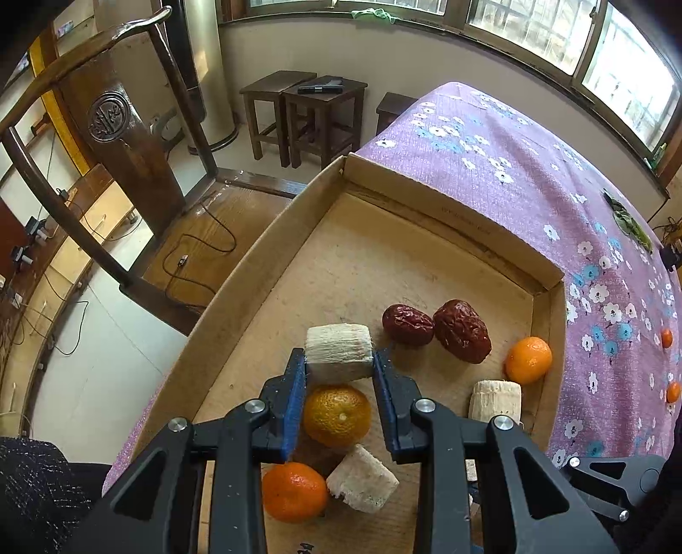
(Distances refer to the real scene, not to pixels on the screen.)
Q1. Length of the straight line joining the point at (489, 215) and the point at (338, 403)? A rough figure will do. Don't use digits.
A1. twenty-three centimetres

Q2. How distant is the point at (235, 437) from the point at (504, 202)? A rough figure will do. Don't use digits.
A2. thirty-one centimetres

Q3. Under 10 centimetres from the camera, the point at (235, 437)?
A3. yes

